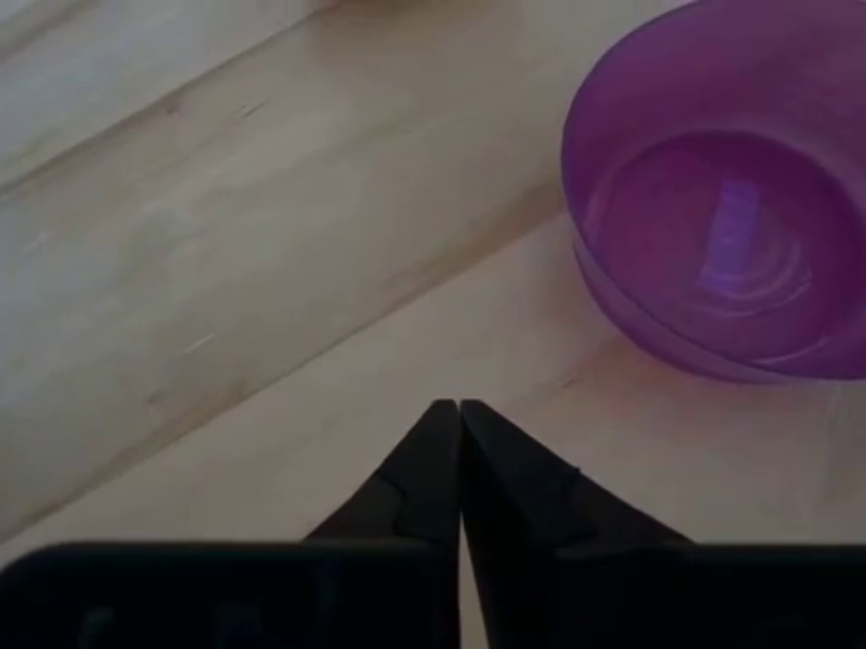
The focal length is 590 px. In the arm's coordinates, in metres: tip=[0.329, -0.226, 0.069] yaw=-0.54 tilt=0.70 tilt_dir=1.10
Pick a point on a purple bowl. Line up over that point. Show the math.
Purple bowl: pixel (783, 181)
Where the gripper would land: (456, 478)
Error right in the picture ≈ 0.119 m
Error up in the picture ≈ 0.101 m
Picture right, in the arm's axes = (cos(yaw), sin(yaw)) = (cos(-0.54), sin(-0.54)) = (0.858, -0.514)
Picture up, in the arm's axes = (-sin(yaw), cos(yaw)) = (0.514, 0.858)
Move = error right × picture right + error up × picture up = 0.119 × (0.858, -0.514) + 0.101 × (0.514, 0.858) = (0.154, 0.025) m
Target = tip + move = (0.329, -0.226) + (0.154, 0.025) = (0.483, -0.201) m
Distance to move = √(0.154² + 0.025²) = 0.156 m
Lined up before moving (within 0.02 m)? 0.156 ≥ 0.02, so no
